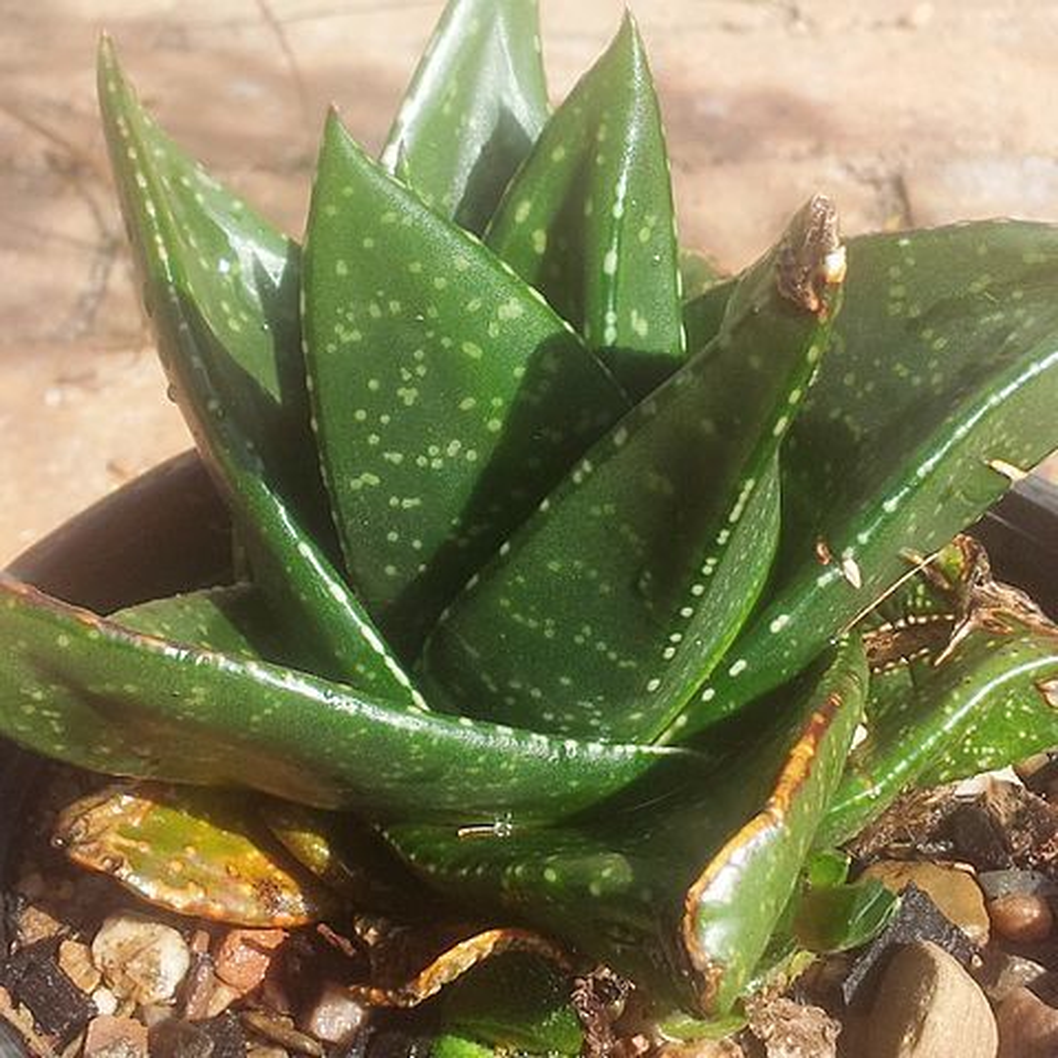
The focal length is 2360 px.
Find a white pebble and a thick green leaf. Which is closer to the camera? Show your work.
White pebble: pixel (142, 957), depth ≈ 28.3 cm
Thick green leaf: pixel (236, 375), depth ≈ 24.7 cm
Compare the depths: 24.7 < 28.3
Closer to the camera: thick green leaf
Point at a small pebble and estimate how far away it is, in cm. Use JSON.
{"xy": [940, 891], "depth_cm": 29.3}
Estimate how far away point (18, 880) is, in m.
0.292
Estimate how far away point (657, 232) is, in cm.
24.5
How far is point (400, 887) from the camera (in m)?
0.268
